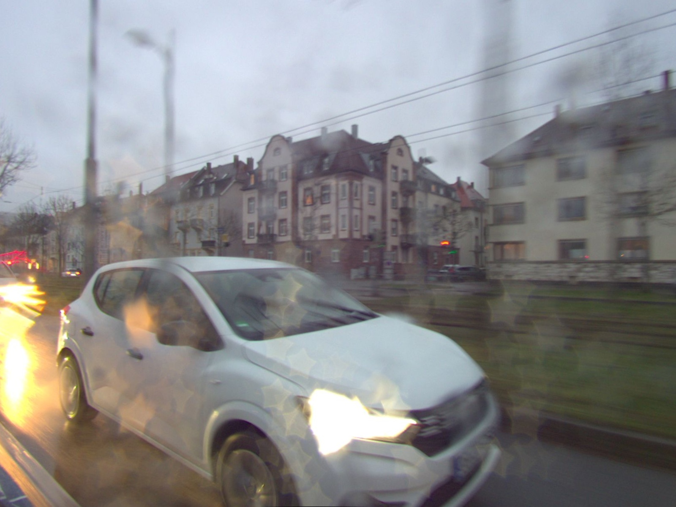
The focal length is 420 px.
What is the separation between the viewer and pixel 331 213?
159 feet

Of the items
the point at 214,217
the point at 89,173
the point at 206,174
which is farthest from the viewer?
the point at 206,174

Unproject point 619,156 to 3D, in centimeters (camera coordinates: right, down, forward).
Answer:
(886, -298, 1375)

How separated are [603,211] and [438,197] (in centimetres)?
3164

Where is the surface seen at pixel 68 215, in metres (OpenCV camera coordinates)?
(-30.08, -4.10, 45.57)

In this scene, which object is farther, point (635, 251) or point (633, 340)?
point (635, 251)

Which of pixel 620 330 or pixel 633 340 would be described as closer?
pixel 633 340

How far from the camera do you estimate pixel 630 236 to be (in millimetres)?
30914

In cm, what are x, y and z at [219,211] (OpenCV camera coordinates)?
(-1778, -616, 6207)

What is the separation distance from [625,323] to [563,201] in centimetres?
2727

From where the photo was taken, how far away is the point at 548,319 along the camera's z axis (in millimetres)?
10085

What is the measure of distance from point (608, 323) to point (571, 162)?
92.0 ft

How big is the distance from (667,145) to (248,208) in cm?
4505

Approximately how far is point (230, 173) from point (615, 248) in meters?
61.9

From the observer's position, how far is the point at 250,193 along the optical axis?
57.7 meters

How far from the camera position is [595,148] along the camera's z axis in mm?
32448

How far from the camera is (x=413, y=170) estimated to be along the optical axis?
57125mm

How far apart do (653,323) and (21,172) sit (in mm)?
27881

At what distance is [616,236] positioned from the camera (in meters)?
13.8

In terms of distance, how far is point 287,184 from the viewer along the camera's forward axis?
52.7 metres

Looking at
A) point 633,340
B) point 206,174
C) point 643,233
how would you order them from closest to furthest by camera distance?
point 633,340 < point 643,233 < point 206,174

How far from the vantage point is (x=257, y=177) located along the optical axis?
56280mm

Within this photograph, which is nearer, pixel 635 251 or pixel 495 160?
pixel 635 251
